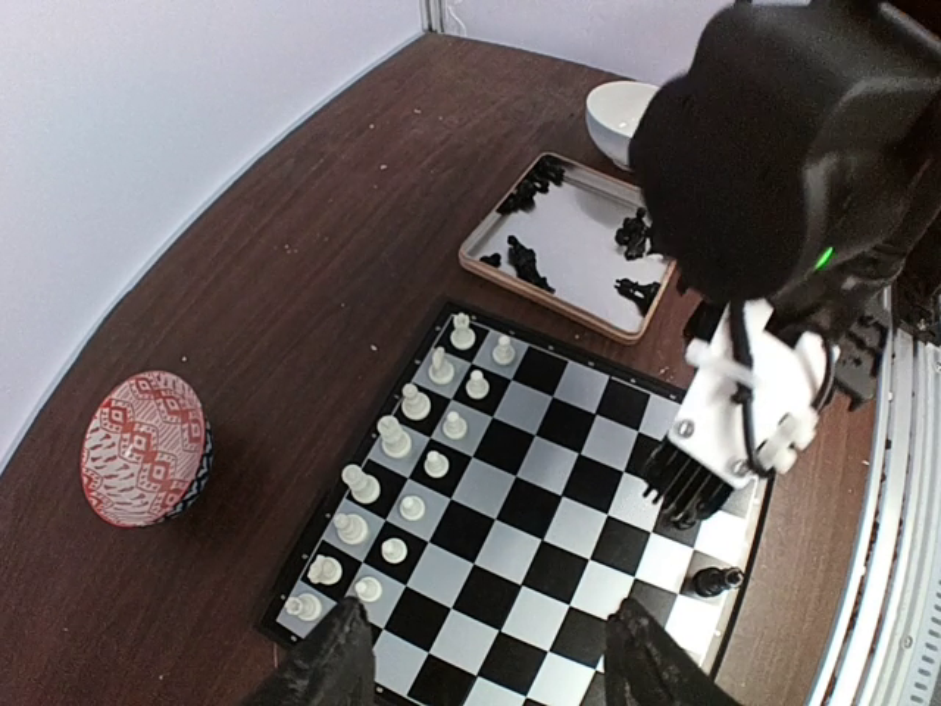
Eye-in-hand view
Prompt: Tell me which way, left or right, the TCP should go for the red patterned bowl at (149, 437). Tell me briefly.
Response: My answer: left.

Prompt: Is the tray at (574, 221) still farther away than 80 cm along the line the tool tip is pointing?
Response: No.

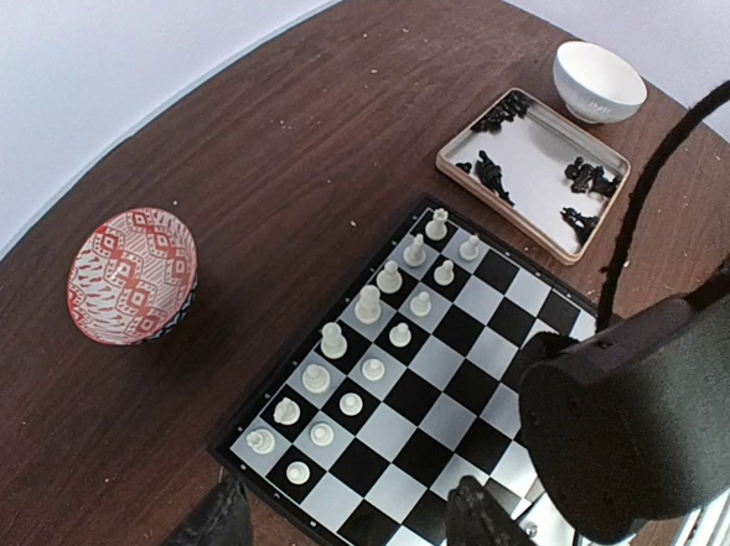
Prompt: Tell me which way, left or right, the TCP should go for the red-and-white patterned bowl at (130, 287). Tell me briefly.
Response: My answer: left.

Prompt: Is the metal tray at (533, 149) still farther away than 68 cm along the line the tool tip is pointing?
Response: No.

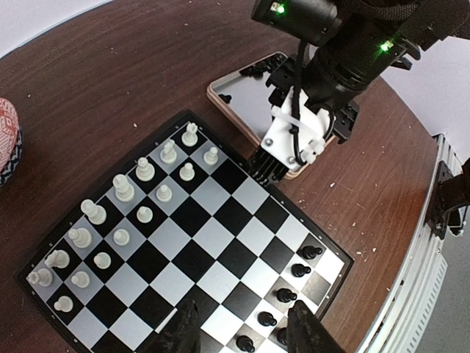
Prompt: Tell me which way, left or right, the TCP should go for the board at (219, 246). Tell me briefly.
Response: My answer: left.

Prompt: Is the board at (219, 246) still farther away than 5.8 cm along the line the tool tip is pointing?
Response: Yes.

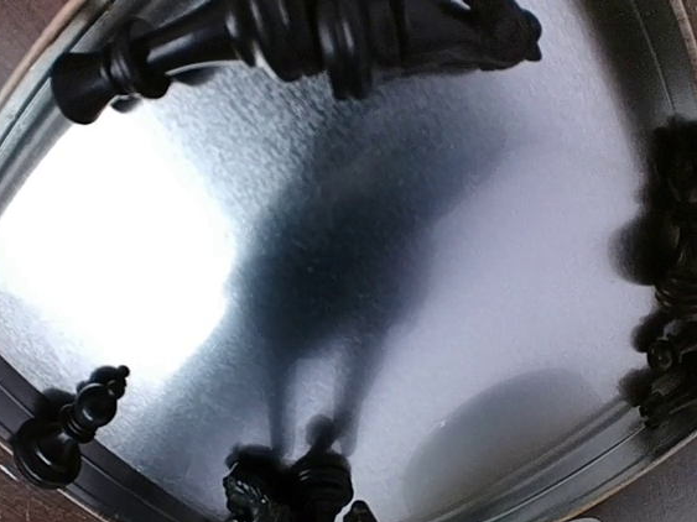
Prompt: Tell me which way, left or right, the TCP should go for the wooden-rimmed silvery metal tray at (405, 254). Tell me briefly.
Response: My answer: right.

